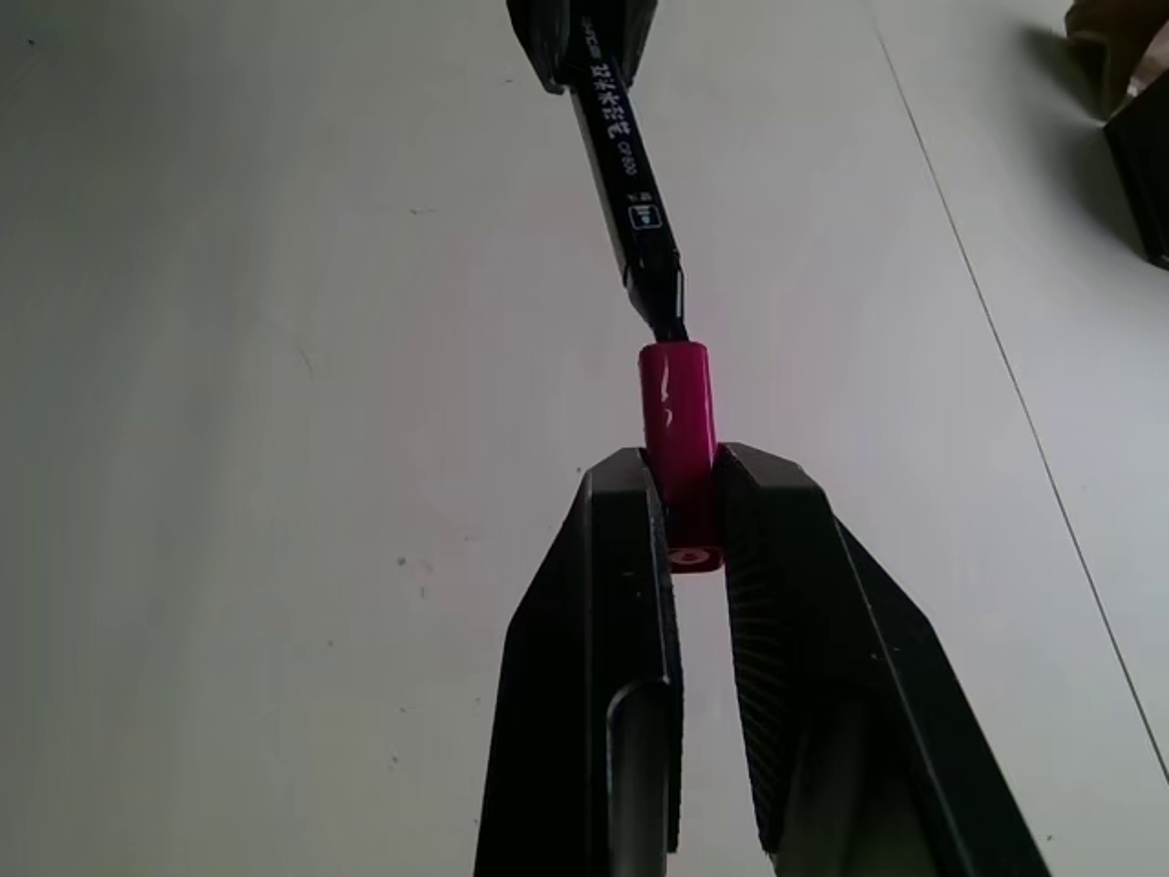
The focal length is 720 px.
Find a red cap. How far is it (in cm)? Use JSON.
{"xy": [676, 428], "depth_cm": 10.0}
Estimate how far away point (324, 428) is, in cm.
22.2
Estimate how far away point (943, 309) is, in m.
0.304
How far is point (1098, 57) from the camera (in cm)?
42.6
